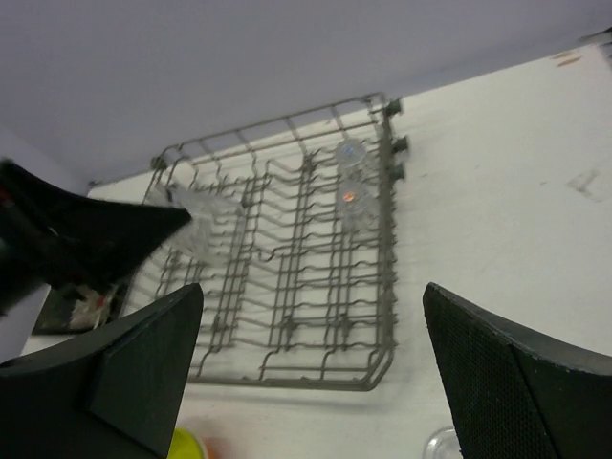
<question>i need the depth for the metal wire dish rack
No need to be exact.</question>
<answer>55 cm.</answer>
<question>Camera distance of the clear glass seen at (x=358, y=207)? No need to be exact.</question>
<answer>51 cm.</answer>
